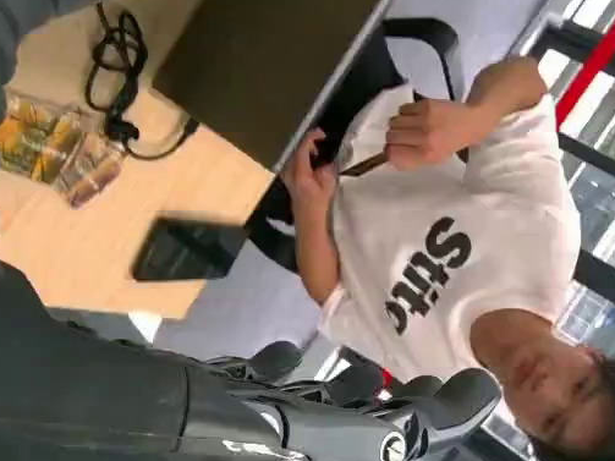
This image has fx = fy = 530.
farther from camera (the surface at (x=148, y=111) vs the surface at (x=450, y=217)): surface at (x=450, y=217)
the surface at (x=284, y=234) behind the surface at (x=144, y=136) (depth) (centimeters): 51.2
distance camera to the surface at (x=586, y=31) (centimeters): 323.2
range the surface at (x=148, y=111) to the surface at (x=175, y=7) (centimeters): 9.6
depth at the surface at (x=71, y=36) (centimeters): 40.0
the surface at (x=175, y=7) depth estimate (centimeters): 43.6
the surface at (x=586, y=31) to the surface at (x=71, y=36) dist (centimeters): 360.6
